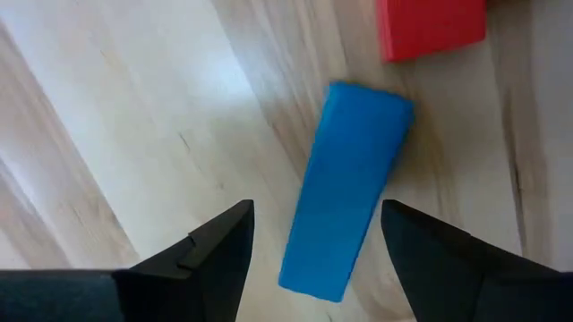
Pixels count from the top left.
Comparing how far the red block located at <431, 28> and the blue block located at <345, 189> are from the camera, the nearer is the red block.
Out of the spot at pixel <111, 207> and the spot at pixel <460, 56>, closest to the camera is the spot at pixel <460, 56>.
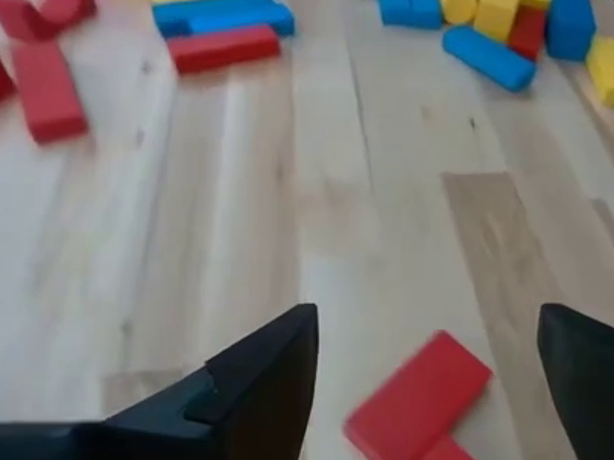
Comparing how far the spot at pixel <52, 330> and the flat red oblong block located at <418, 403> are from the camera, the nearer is the flat red oblong block located at <418, 403>.
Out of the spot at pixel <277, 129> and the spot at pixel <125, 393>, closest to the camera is the spot at pixel <125, 393>.
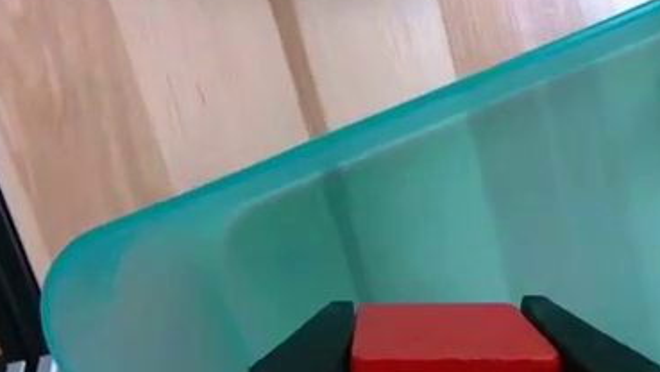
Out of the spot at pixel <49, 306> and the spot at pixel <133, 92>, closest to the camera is the spot at pixel <49, 306>.
